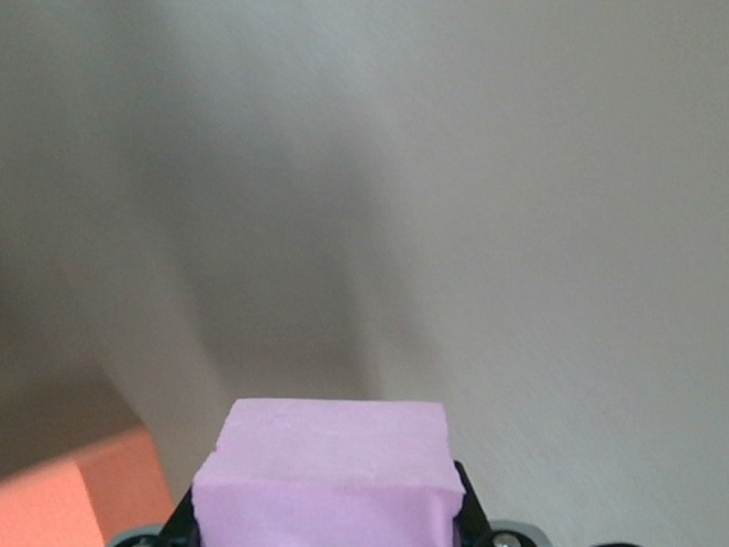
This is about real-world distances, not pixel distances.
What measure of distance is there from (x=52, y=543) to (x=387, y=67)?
0.25 metres

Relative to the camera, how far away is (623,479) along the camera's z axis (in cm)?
27.2

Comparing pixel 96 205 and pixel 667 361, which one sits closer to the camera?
pixel 667 361

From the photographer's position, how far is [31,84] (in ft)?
1.01

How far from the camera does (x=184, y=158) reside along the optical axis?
297 millimetres

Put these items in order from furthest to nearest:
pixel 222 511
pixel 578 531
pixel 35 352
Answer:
pixel 35 352
pixel 578 531
pixel 222 511

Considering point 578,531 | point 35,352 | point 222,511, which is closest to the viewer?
point 222,511

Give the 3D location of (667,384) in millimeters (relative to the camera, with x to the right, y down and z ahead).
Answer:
(143, 52, 272)

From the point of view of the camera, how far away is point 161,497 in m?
0.27

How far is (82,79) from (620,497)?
13.33 inches

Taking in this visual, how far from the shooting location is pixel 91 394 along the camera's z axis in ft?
0.97

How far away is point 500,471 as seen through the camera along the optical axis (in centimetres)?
27.7

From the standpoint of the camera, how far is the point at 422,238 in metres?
0.28

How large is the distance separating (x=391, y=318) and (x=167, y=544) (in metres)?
0.18

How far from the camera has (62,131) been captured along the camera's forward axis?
0.997 feet

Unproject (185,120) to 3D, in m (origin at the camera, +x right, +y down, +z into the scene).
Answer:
(-0.091, -0.078, 0.299)

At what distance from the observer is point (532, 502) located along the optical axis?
10.82 inches

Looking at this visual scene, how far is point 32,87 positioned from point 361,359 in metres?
0.22

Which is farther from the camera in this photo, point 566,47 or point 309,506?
point 566,47

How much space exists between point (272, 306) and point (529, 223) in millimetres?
132

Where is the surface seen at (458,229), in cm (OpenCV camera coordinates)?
(4.5, -2.1, 28.4)

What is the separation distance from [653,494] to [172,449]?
232 millimetres

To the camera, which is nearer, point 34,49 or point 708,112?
point 708,112
